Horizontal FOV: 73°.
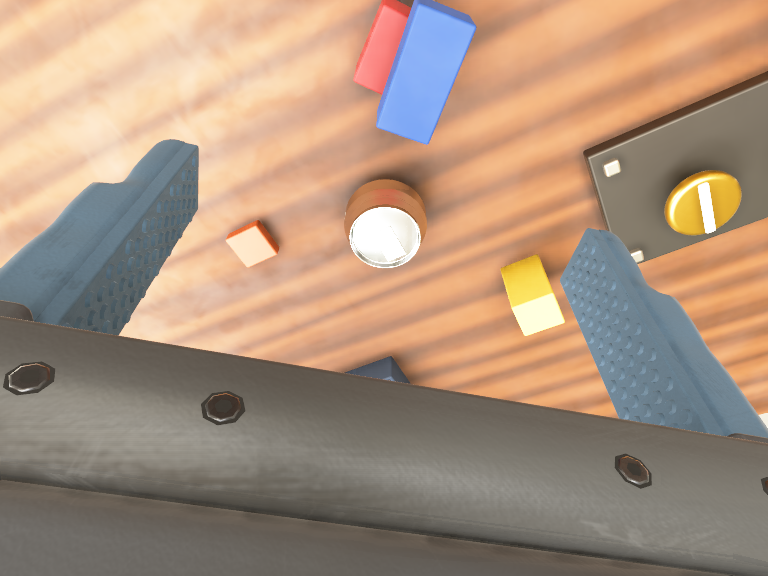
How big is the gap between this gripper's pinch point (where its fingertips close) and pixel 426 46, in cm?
13.9

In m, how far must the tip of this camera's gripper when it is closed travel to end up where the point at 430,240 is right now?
0.24

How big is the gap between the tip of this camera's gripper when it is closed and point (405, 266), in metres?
0.25

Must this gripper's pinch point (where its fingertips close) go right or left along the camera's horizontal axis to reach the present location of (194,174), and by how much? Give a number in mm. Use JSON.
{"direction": "left", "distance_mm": 53}

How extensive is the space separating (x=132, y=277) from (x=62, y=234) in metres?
0.01

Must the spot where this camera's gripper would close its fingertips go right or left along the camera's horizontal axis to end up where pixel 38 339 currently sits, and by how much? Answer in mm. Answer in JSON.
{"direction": "left", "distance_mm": 43}

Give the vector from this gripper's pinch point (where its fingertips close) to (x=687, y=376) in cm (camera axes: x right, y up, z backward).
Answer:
(5.8, -3.8, 4.6)

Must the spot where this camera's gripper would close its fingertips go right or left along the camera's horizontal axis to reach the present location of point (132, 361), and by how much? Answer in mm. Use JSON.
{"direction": "left", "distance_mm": 32}

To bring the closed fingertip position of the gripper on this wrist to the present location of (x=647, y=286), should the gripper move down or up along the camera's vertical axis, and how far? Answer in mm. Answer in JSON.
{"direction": "down", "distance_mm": 20}

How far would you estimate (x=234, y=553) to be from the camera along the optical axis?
0.05m

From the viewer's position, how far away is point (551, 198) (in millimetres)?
366

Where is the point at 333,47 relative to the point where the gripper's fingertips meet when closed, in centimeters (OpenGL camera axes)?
(-3.3, 12.2, -15.8)

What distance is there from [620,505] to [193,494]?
0.05 meters

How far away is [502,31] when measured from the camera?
30.3cm

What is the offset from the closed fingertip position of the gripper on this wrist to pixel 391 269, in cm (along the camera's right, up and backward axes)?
(0.3, -0.6, -25.3)

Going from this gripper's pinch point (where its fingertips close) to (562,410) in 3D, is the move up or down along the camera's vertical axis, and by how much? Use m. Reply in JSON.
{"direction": "down", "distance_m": 0.037}

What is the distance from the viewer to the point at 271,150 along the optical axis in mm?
348

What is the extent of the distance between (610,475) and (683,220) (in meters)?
0.32

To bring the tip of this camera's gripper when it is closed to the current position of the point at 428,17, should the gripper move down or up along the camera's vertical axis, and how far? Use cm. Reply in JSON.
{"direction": "up", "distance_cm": 10.6}

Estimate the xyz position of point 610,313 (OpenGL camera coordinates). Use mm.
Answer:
(57, -6, -131)
